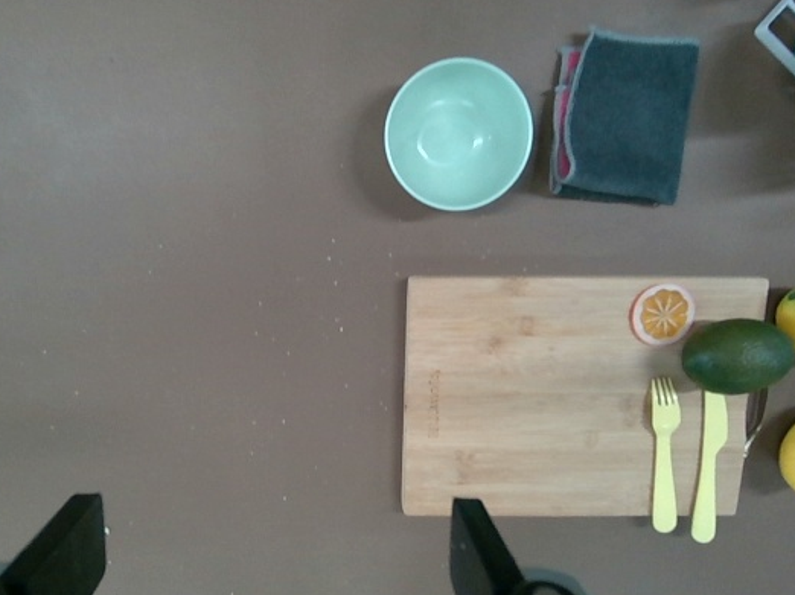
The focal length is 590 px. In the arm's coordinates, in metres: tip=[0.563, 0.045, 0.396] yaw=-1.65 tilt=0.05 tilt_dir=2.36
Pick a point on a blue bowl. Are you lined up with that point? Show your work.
Blue bowl: pixel (459, 120)
Going straight down, the gripper lands at: (319, 296)
Gap right in the image ≈ 0.123 m
Gap up in the image ≈ 0.156 m
Image right, in the arm's axes = (cos(yaw), sin(yaw)) = (cos(-1.65), sin(-1.65)) = (-0.079, -0.997)
Image up, in the arm's axes = (-sin(yaw), cos(yaw)) = (0.997, -0.079)
Move = gap right × image right + gap up × image up = 0.123 × (-0.079, -0.997) + 0.156 × (0.997, -0.079) = (0.146, -0.135) m
Goal = tip + move = (0.563, 0.045) + (0.146, -0.135) = (0.709, -0.090) m
Distance to move = √(0.146² + (-0.135)²) = 0.199 m
Lined up (within 0.02 m)? 0.199 ≥ 0.02, so no
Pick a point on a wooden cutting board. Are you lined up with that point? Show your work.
Wooden cutting board: pixel (526, 405)
Going straight down, the gripper lands at: (319, 296)
Gap right in the image ≈ 0.196 m
Gap up in the image ≈ -0.106 m
Image right, in the arm's axes = (cos(yaw), sin(yaw)) = (cos(-1.65), sin(-1.65)) = (-0.079, -0.997)
Image up, in the arm's axes = (-sin(yaw), cos(yaw)) = (0.997, -0.079)
Move = gap right × image right + gap up × image up = 0.196 × (-0.079, -0.997) + (-0.106) × (0.997, -0.079) = (-0.121, -0.187) m
Goal = tip + move = (0.563, 0.045) + (-0.121, -0.187) = (0.442, -0.142) m
Distance to move = √((-0.121)² + (-0.187)²) = 0.223 m
Lined up (within 0.02 m)? 0.223 ≥ 0.02, so no
